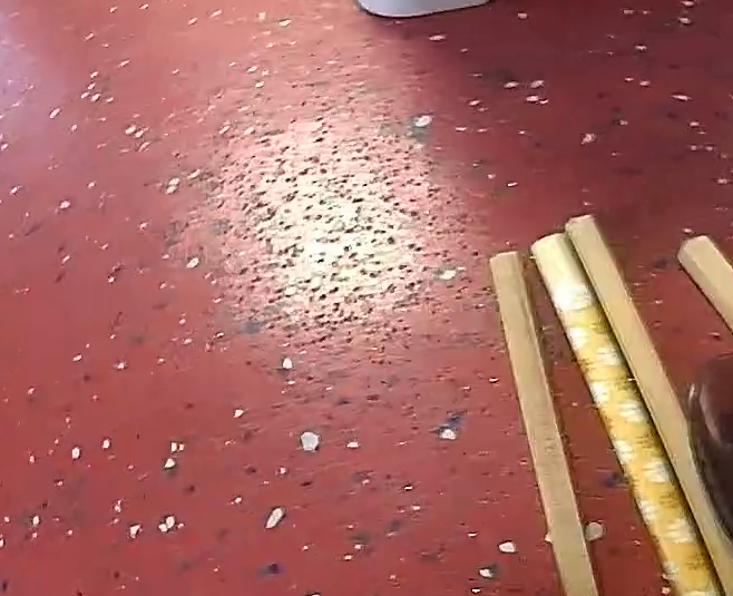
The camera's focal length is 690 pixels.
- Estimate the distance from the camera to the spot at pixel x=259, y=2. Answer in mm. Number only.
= 204
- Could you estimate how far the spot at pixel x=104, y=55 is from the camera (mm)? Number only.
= 215
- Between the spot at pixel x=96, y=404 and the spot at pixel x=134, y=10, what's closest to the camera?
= spot at pixel x=96, y=404
